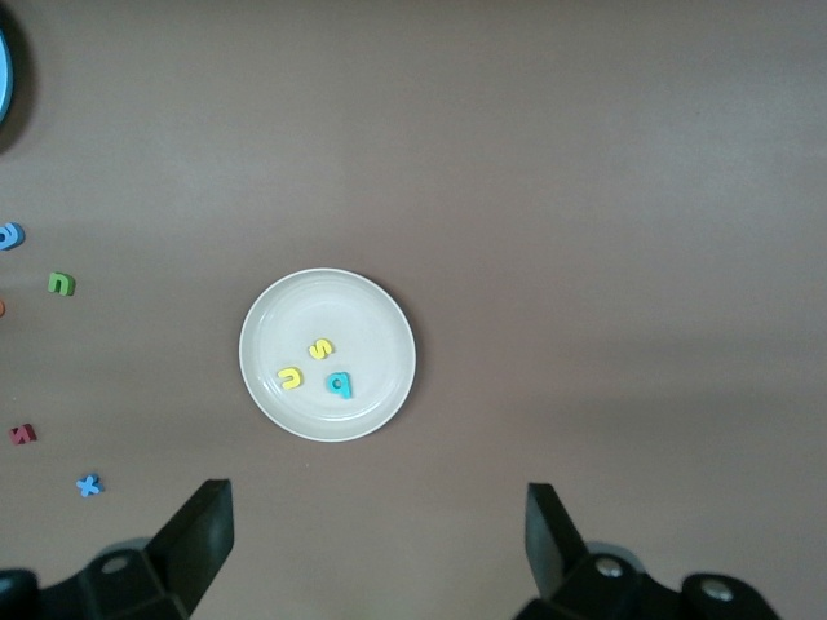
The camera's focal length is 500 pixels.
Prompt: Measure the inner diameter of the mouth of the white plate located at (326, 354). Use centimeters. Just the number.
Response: 18.7

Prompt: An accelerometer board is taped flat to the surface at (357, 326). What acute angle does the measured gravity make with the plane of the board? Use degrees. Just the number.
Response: 88

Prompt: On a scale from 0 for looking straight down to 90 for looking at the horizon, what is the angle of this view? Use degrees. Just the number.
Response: 9

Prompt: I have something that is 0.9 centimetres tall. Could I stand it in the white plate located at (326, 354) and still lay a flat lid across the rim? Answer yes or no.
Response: Yes

